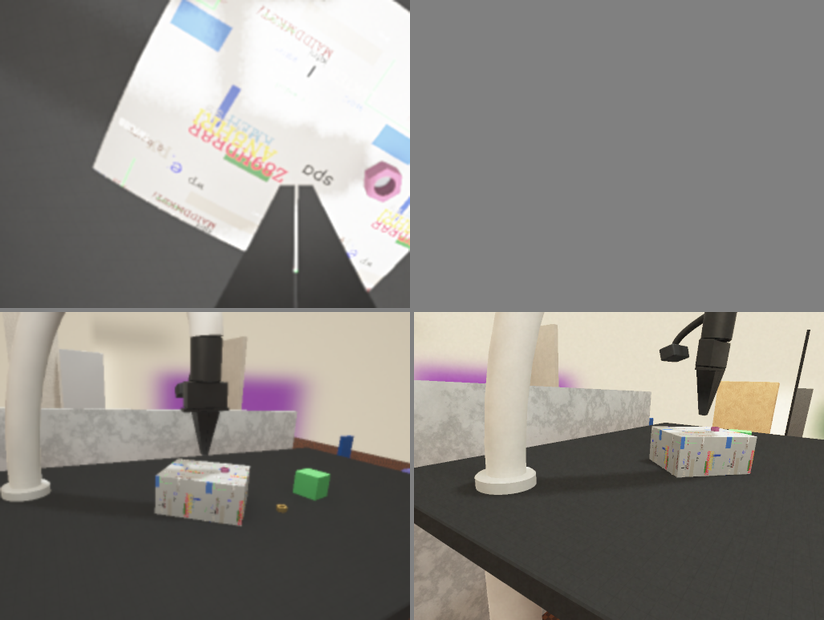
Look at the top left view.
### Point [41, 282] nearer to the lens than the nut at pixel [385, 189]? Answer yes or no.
no

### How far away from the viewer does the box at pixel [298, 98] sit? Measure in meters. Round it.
0.14 meters

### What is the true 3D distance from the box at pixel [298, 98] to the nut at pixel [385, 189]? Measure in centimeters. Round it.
6 centimeters

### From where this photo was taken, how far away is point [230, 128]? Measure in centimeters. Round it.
15 centimeters

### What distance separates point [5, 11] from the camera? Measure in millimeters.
235 millimeters

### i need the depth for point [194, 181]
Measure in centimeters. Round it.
17 centimeters

